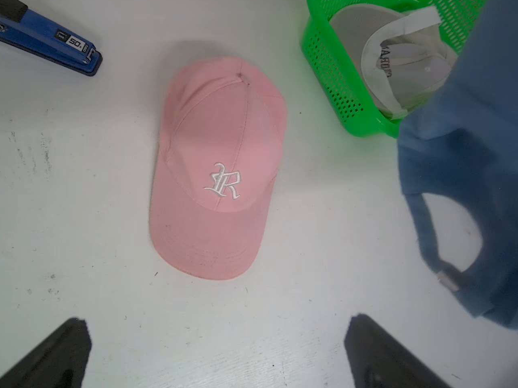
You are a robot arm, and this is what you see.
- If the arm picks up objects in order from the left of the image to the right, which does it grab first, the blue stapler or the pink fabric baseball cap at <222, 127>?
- The blue stapler
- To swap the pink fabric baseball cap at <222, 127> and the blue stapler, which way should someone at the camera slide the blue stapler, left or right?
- Right
